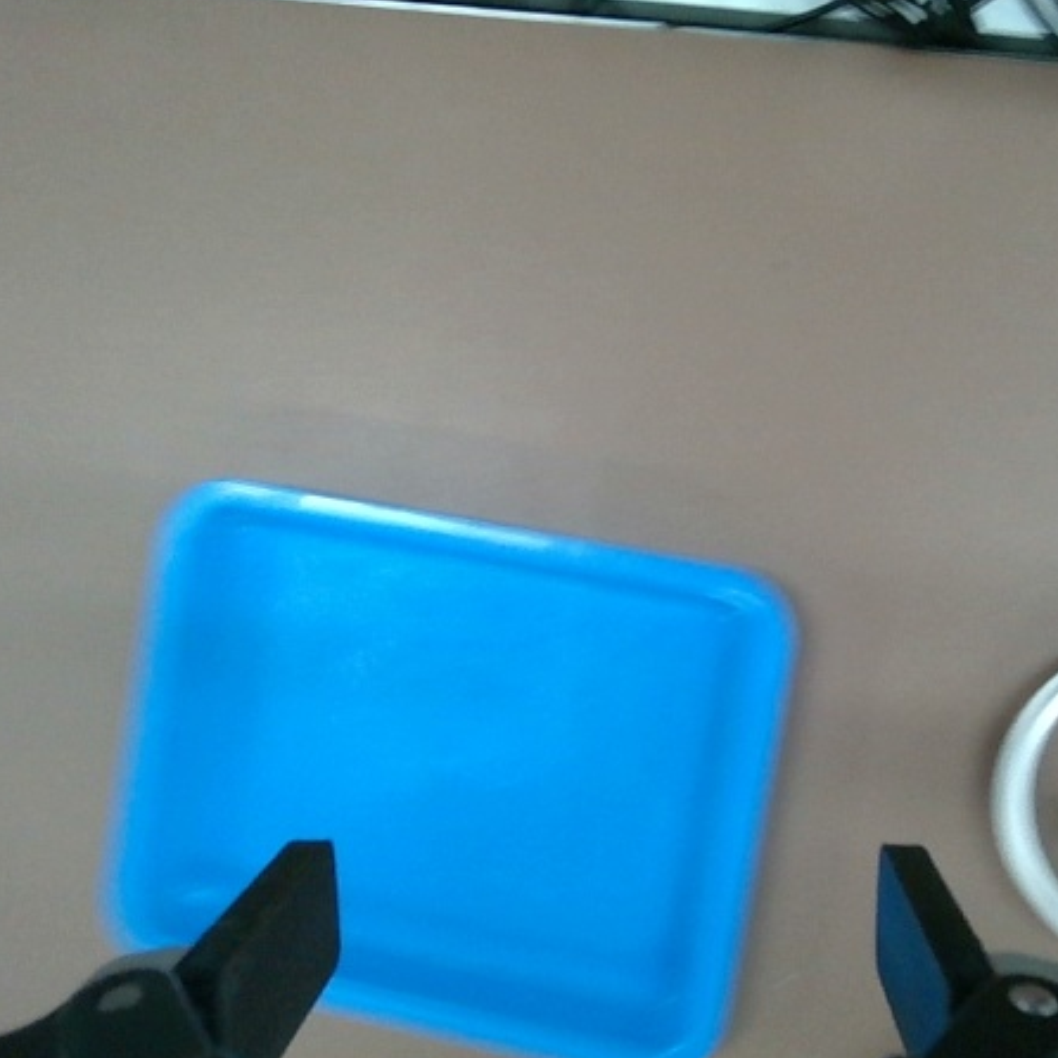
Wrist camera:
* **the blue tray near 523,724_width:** 333 mm
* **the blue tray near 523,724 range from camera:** 492 mm
